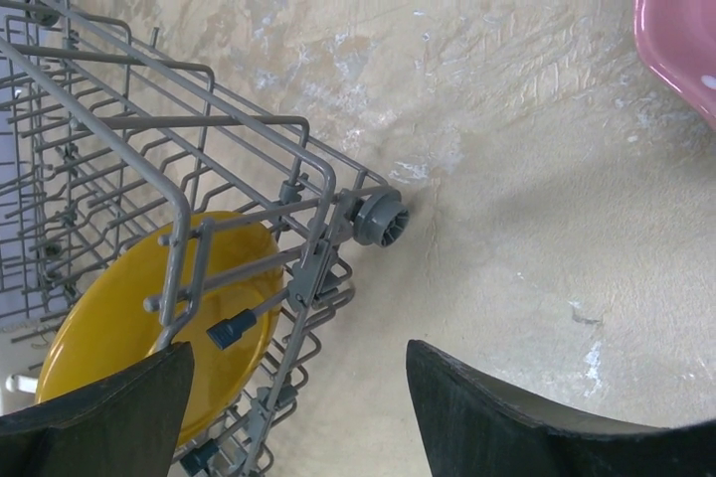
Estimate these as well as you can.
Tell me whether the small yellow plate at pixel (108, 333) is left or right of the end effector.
Left.

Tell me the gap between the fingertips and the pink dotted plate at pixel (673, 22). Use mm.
159 millimetres.

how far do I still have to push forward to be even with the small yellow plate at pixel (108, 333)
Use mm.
14 millimetres.

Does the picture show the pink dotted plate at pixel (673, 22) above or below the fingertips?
Above.

